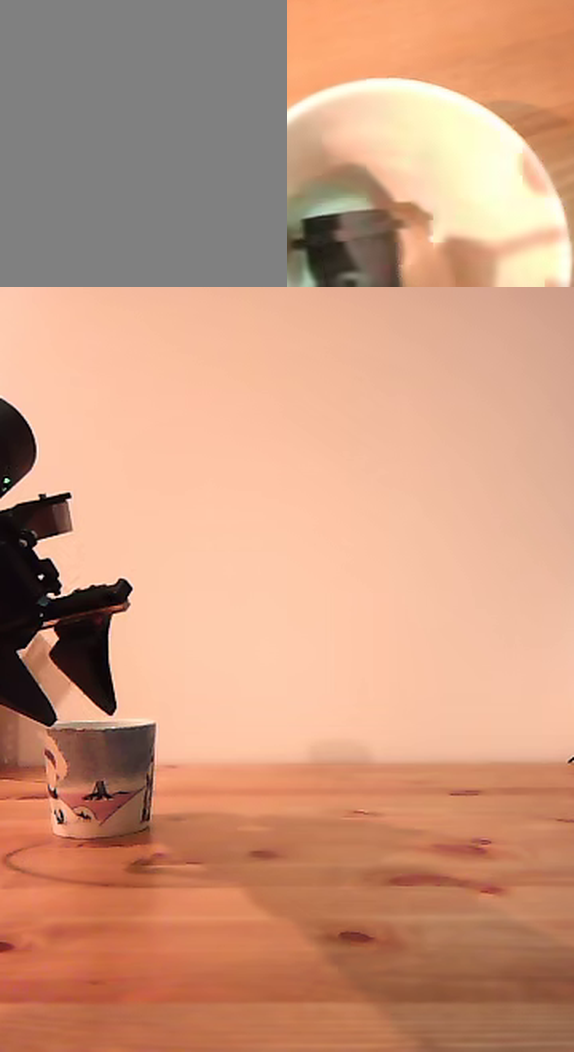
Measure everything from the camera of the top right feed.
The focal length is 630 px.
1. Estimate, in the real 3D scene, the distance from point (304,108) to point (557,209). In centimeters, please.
6.5 centimeters
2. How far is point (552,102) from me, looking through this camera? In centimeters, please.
26.0 centimeters
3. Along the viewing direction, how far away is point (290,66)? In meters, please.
0.242 meters
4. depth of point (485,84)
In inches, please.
10.1 inches
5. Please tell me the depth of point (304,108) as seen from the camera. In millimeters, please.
150 millimeters
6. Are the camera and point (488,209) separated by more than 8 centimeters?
Yes
